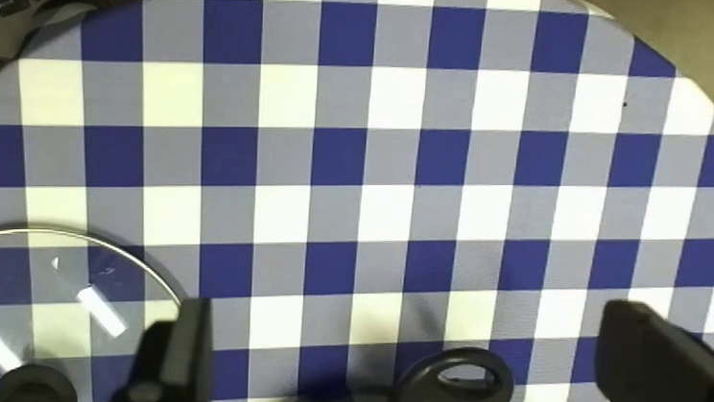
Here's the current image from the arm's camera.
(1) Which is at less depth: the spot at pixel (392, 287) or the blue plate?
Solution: I can't tell, because I don't see any blue plate.
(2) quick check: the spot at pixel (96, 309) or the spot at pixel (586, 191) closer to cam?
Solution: the spot at pixel (96, 309)
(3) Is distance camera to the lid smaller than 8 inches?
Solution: no
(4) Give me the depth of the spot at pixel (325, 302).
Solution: 21.7 inches
